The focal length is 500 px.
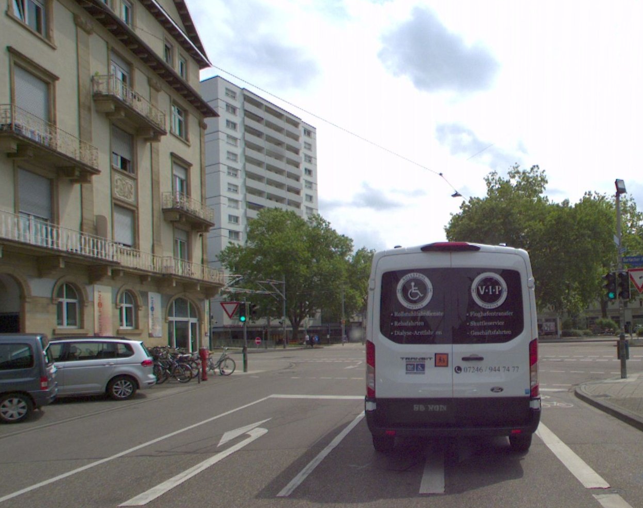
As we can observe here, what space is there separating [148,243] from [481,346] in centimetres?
2505

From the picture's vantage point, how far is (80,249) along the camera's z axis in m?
21.8

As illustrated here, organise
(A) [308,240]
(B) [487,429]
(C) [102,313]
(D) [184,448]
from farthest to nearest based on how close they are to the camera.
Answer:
(A) [308,240] > (C) [102,313] > (D) [184,448] > (B) [487,429]

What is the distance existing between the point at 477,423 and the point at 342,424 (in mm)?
3650

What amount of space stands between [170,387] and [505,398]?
47.4 ft

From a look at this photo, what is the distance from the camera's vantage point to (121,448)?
798 cm

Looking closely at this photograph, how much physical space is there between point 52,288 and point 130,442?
14618mm

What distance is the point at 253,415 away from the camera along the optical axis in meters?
10.3

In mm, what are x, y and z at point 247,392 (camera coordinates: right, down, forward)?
(-1971, 3935, 14755)

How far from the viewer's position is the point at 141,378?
14701mm

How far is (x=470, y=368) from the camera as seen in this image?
5.02 m

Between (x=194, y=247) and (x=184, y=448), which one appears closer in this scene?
(x=184, y=448)

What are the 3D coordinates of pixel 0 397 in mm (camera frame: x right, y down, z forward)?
(-6212, 2944, 11580)

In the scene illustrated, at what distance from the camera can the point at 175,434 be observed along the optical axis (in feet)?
28.7

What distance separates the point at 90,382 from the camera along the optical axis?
1420cm

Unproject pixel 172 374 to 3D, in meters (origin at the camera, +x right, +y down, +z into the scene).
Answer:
(-4.81, 4.14, 18.32)

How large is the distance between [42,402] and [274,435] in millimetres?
6334

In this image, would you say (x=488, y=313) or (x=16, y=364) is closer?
(x=488, y=313)

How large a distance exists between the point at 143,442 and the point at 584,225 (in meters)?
56.2

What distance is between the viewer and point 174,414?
11.4 metres

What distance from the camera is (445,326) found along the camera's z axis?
5.17 metres

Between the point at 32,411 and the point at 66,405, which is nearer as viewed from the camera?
the point at 32,411

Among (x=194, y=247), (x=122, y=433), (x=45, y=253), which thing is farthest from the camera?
(x=194, y=247)
